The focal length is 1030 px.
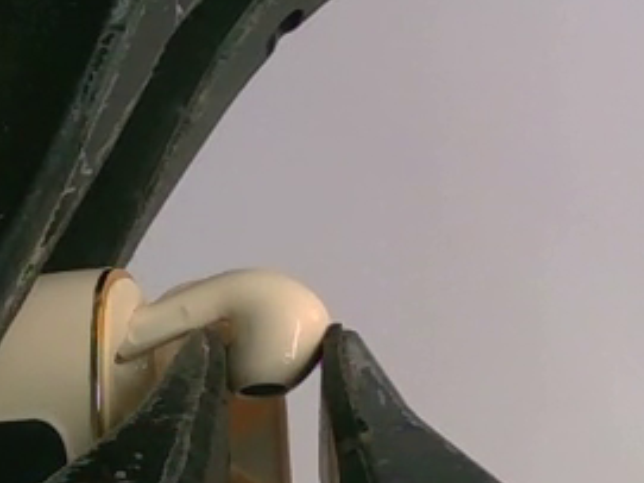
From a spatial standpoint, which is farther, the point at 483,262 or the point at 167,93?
the point at 483,262

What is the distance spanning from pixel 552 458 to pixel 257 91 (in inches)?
14.95

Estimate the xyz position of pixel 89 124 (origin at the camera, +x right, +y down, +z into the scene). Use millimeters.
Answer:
(-30, -15, 129)

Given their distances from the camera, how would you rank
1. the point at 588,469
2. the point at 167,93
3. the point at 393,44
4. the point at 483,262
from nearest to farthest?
the point at 167,93, the point at 588,469, the point at 483,262, the point at 393,44

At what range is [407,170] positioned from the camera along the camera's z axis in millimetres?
818

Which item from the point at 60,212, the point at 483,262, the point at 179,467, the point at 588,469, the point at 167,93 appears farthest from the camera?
the point at 483,262

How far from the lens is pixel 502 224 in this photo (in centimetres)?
79.0

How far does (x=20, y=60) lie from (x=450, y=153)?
699mm

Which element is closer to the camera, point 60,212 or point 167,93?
point 60,212

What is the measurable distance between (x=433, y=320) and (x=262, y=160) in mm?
196

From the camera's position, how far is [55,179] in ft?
0.427

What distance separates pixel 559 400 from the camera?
736mm

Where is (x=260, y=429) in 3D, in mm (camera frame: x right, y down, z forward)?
(-9, 26, 142)

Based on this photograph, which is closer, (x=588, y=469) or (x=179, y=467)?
(x=179, y=467)

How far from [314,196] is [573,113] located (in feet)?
0.700

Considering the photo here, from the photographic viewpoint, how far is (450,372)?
75.7 cm

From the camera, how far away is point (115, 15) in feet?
0.411

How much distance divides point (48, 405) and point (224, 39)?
0.061m

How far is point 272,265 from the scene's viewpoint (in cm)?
81.1

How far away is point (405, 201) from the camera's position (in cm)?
81.0

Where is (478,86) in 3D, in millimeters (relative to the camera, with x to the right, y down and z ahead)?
(125, -125, 833)

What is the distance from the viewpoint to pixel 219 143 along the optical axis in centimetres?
85.6

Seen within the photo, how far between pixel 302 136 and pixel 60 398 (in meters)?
0.719
